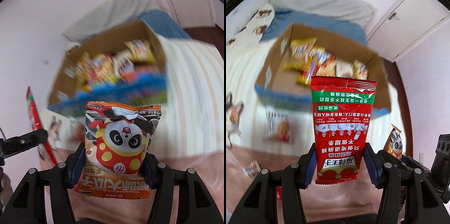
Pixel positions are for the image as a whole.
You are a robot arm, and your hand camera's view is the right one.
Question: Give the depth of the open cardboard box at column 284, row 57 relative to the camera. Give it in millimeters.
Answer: 282 mm.

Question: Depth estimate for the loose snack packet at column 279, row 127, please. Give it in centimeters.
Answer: 25.2 cm.

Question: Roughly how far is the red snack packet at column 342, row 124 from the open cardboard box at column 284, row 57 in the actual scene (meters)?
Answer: 0.327 m.

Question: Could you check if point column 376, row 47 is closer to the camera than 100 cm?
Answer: No.

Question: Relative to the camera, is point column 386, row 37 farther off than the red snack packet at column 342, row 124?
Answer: Yes.

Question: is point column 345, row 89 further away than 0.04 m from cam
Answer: Yes.

